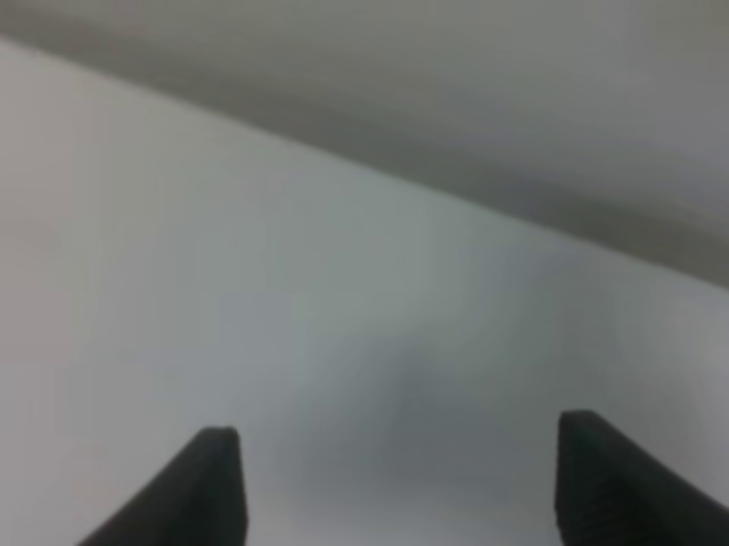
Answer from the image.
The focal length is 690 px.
point 98,436 depth estimate:
23.6 centimeters
lens-to-point 674,174 distance:
32.6 centimeters
spatial distance point 640,362 to point 513,440:
6.8 centimeters
dist point 674,174 to point 355,269:
16.1 centimeters
camera-to-point 513,440 distance:
26.3 centimeters
farther of point 476,254 and point 355,465:
point 476,254
range to point 640,362:
28.7 centimeters
depth of point 355,269:
28.0 centimeters
